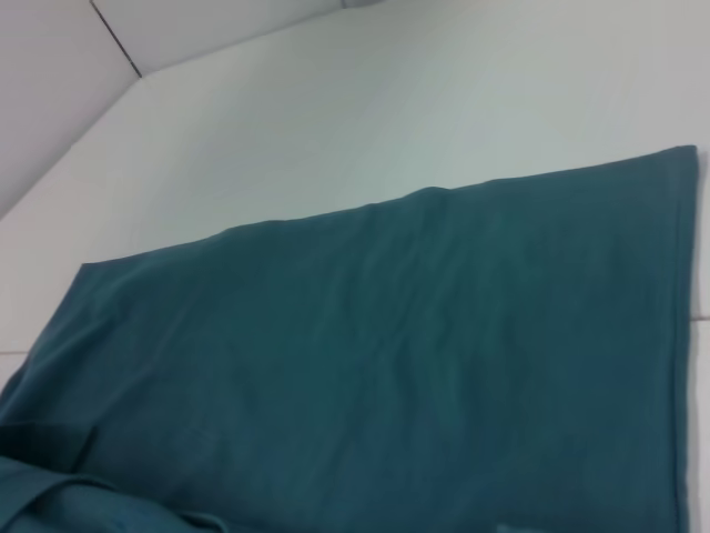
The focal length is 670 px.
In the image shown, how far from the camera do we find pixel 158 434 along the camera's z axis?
0.423 metres

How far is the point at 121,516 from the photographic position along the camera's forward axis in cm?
37.1

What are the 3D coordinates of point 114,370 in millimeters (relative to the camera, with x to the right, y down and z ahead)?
(-181, 73, 497)

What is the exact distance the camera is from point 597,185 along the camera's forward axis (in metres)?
0.431

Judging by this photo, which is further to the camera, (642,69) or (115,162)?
(115,162)

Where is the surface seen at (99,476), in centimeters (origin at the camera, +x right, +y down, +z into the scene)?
(-16.0, 12.6, 41.5)

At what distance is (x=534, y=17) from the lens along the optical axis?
672mm

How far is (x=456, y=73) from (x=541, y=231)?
0.927ft

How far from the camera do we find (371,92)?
2.312 ft

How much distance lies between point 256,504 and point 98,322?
10.36 inches

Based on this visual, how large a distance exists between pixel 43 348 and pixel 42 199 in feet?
1.341

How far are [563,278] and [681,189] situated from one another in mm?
90

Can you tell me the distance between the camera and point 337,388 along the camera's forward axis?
0.392 metres

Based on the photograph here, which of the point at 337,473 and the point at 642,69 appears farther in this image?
the point at 642,69

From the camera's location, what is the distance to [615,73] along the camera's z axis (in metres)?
0.529

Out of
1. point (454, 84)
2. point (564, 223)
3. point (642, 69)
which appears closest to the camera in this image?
point (564, 223)

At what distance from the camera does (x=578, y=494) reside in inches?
11.20

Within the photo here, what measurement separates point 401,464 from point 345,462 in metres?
0.032

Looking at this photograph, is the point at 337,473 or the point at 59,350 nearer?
the point at 337,473

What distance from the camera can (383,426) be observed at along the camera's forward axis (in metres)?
0.355

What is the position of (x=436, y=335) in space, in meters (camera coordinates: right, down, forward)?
(0.044, 0.038, 0.390)

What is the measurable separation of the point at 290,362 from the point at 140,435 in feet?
0.346

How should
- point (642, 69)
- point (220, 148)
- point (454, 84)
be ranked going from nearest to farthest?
point (642, 69) → point (454, 84) → point (220, 148)
